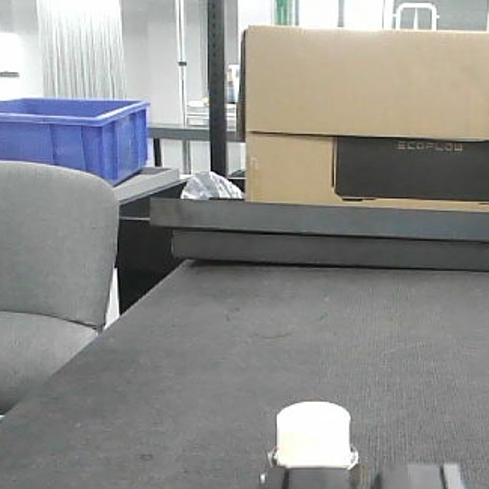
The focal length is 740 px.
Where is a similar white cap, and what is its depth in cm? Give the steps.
Position in the image: (312, 434)
Opposite edges: (276, 434), (350, 435)
Span in the image = sqrt((350 - 276)^2 + (435 - 434)^2) = 74 px
Real span: about 3.9 cm
Depth = focal length * real span / span in the image = 740 * 3.9 / 74 = 39.0 cm
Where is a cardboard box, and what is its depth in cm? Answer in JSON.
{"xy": [428, 118], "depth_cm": 99.2}
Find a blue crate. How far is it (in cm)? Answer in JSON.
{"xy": [51, 133], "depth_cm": 161.0}
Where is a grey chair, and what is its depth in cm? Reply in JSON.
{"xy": [20, 276], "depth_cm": 140.5}
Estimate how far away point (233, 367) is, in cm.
59.8
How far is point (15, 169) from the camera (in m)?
1.367
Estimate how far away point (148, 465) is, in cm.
44.7
